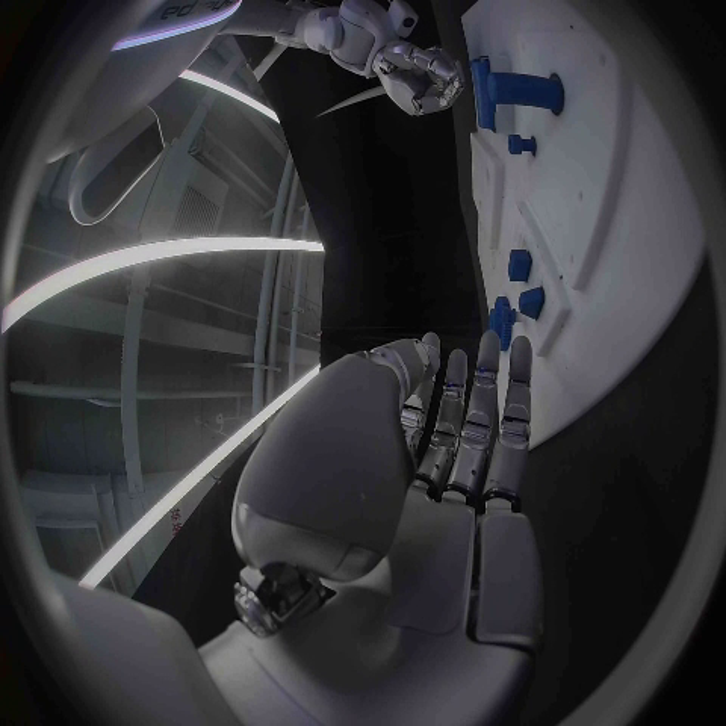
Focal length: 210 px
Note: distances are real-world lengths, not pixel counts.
A straight line from point [330, 263] to point [245, 350] would be 1.30 m long.
The estimated distance from point [200, 268] to point [524, 214] is 2.62 m.
Point [539, 427] appears at a camera distance of 0.14 m.
Seen from the camera, of point [330, 263] and point [524, 214] the further one is point [330, 263].
Between point [235, 304] and point [200, 268], the one closer to the camera is point [200, 268].
In the real scene, point [235, 304] and point [539, 427] are separated by 2.64 m, point to point.
Point [245, 350] sits 2.07 m from the camera.
